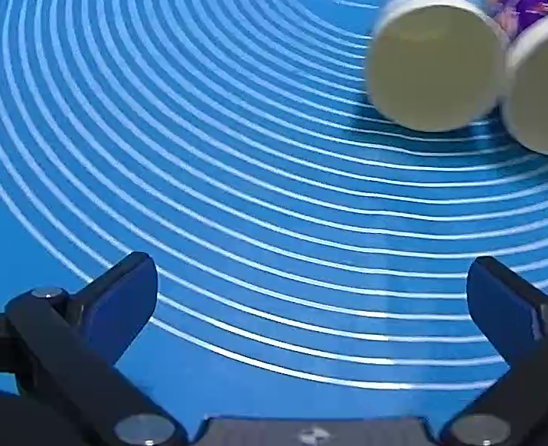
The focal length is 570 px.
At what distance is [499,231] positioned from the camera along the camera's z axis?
9.59 inches

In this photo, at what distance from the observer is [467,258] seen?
234mm

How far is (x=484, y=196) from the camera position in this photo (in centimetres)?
25.5

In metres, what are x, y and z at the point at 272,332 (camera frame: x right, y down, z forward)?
(-0.001, 0.040, 0.208)

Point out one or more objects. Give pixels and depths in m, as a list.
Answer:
- blue mat (162, 86): 0.279 m

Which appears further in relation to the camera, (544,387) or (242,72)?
(242,72)

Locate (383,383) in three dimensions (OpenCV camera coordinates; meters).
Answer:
(0.038, 0.059, 0.199)

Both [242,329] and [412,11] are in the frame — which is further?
[412,11]

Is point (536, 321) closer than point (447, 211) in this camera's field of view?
Yes

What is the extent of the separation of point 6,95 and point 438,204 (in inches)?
8.56

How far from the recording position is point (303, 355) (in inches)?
8.03

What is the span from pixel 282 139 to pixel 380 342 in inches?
4.22

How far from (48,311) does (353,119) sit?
0.690 ft

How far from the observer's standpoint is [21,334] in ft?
0.279

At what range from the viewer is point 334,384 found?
0.198 m

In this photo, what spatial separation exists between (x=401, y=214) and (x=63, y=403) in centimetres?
19.3

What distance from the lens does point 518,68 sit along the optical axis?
238 mm

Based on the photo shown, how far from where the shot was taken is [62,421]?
0.210 ft
